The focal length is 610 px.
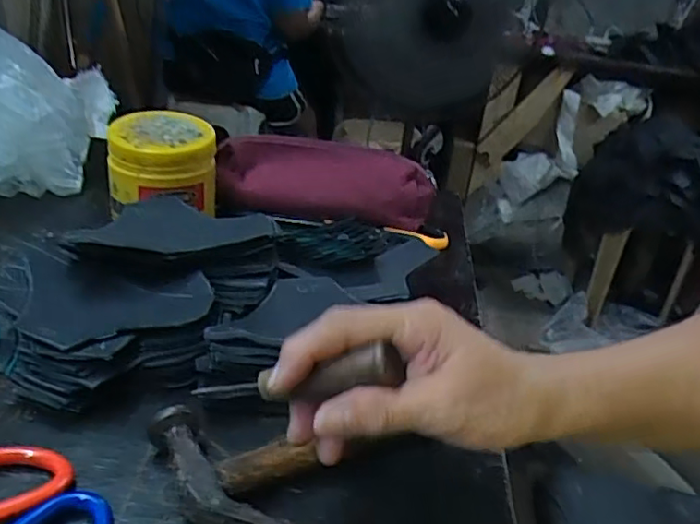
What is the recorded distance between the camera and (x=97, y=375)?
37.0 centimetres

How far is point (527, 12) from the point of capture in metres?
1.875

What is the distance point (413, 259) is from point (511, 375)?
229 millimetres

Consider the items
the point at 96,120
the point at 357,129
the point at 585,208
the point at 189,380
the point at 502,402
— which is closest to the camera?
the point at 502,402

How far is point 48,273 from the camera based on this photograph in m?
0.428

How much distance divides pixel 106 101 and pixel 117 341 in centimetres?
82.5

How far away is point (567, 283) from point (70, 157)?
1.626 meters

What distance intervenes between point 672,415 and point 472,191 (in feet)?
5.583

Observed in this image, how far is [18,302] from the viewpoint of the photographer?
1.323ft

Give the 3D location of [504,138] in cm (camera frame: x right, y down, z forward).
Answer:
(46.8, -37.3, 185.4)

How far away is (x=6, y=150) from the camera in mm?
563

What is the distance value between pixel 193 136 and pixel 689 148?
55.89 inches

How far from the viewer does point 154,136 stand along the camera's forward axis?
0.563 m

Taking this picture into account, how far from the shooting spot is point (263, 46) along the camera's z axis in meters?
1.881

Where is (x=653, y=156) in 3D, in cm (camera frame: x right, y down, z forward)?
(77.1, -26.9, 155.7)

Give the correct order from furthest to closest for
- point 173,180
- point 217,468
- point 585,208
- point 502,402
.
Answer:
point 585,208
point 173,180
point 217,468
point 502,402

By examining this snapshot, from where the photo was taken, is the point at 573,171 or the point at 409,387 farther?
the point at 573,171

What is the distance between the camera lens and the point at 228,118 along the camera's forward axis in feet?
6.190

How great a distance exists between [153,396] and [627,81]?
67.28 inches

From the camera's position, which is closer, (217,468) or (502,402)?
(502,402)

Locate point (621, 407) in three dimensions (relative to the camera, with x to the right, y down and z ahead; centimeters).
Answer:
(13.3, 7.1, 29.9)

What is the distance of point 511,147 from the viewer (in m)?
1.878

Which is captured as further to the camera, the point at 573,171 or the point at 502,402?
the point at 573,171
